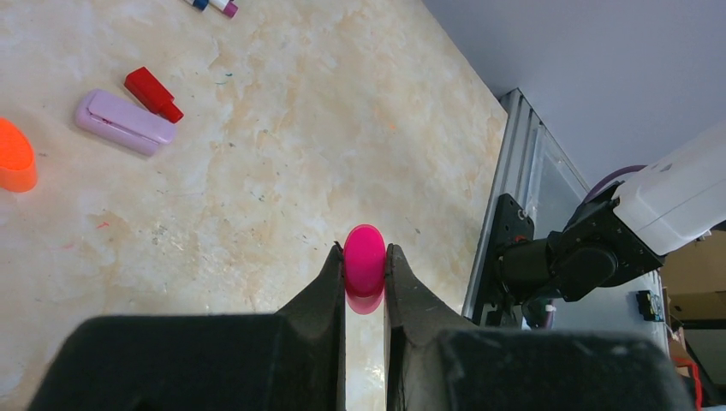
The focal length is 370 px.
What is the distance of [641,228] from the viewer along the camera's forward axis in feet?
0.955

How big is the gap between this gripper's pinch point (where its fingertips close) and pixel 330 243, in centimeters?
13.8

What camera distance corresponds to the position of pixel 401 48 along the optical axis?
411 mm

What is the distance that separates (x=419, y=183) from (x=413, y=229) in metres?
0.052

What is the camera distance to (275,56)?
29.4 centimetres

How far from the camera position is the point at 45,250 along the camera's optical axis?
17.5cm

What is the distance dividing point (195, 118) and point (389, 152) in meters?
0.175

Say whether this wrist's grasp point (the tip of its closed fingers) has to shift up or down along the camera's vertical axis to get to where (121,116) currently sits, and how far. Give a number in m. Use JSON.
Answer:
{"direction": "up", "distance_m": 0.067}

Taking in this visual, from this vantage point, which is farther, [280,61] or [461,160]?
[461,160]

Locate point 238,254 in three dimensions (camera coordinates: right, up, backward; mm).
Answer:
(-83, -31, -235)

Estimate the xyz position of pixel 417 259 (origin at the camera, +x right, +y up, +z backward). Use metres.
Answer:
(0.044, -0.050, -0.341)

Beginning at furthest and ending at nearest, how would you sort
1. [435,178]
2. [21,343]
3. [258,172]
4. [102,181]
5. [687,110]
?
[687,110] → [435,178] → [258,172] → [102,181] → [21,343]

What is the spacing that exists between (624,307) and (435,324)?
72.1 cm

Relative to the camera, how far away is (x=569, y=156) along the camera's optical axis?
25.22 inches

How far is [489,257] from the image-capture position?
404 mm

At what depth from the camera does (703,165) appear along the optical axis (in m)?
0.256

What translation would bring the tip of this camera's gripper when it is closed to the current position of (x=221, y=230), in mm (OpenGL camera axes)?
(-93, 3, -82)

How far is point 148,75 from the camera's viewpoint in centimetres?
21.6

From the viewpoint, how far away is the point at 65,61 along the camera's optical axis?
0.200 m

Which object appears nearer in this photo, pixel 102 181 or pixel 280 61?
pixel 102 181

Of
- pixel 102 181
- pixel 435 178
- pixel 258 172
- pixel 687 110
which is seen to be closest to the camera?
pixel 102 181

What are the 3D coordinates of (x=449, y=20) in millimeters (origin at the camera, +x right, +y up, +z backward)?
(110, 254, -506)

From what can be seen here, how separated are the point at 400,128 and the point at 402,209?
0.280ft

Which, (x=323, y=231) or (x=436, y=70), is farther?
(x=436, y=70)

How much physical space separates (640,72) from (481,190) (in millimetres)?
299

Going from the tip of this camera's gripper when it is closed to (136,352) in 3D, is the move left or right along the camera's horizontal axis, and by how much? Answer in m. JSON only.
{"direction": "left", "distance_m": 0.021}
